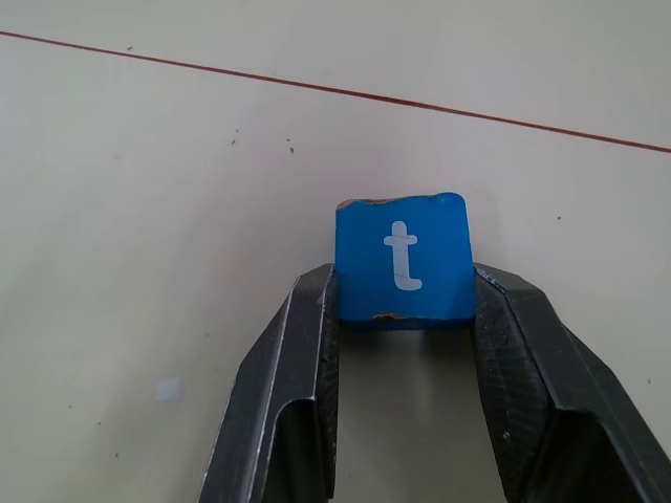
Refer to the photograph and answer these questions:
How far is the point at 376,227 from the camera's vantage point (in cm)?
10.2

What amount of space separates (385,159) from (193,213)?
6.2cm

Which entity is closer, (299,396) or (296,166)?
(299,396)

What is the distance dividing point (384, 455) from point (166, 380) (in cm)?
5.4

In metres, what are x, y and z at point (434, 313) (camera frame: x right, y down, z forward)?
(0.023, 0.014, 0.090)

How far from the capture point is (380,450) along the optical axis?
0.289ft

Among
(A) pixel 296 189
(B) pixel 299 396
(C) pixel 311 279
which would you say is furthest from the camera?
(A) pixel 296 189

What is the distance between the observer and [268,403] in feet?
0.20

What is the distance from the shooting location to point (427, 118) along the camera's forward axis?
0.14 meters

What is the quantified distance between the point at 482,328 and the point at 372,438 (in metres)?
0.03

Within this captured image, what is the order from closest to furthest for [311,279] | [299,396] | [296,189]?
[299,396]
[311,279]
[296,189]

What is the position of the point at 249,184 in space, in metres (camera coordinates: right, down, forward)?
(-0.026, -0.021, 0.131)

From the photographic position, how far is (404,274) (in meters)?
0.10

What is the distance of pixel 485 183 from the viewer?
125 millimetres

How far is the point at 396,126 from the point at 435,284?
0.225 feet

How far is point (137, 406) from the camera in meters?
0.10

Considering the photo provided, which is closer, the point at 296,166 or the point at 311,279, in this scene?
the point at 311,279

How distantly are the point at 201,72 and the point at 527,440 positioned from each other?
159 mm

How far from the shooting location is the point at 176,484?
0.09 m

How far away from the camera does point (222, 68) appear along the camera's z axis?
15.9cm

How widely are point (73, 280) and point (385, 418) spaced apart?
0.09m

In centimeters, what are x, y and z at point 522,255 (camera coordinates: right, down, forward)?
(5.3, 0.1, 11.2)

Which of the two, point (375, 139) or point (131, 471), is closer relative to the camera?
point (131, 471)
